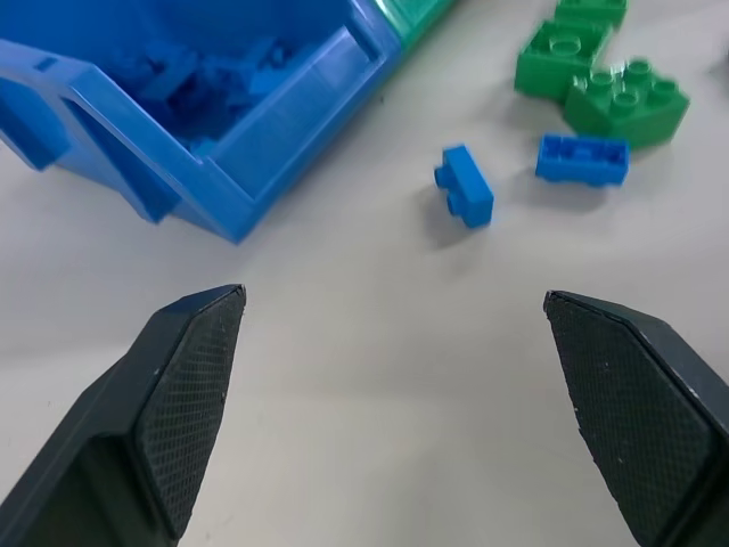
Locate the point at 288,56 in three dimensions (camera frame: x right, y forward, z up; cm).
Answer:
(-3.6, 21.4, 10.5)

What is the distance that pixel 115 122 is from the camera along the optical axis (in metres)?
0.140

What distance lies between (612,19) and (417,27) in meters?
0.102

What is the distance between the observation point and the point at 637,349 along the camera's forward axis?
71mm

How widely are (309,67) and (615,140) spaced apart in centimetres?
12.2

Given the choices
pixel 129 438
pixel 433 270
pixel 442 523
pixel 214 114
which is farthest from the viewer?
pixel 214 114

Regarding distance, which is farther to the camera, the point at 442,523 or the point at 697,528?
the point at 442,523

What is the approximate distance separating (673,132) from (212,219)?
0.183 metres

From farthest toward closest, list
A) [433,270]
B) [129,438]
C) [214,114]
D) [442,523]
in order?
[214,114]
[433,270]
[442,523]
[129,438]

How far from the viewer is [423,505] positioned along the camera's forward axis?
0.111m

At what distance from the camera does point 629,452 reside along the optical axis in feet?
0.235

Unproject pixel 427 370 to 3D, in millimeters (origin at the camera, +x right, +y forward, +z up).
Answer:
(19, 134, -29)

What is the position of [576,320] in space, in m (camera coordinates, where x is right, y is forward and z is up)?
(0.043, 0.090, -0.009)

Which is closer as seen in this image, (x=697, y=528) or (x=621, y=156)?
(x=697, y=528)

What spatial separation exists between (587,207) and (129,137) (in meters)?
0.160

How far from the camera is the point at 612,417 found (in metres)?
0.076

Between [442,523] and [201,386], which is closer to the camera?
[201,386]

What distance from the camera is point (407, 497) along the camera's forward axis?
11.3 centimetres

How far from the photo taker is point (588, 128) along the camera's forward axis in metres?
0.186

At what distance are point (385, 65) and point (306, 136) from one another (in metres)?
0.056

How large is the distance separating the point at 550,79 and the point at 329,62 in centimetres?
10.1

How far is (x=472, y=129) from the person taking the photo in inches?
8.00

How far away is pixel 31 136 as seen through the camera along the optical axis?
223mm
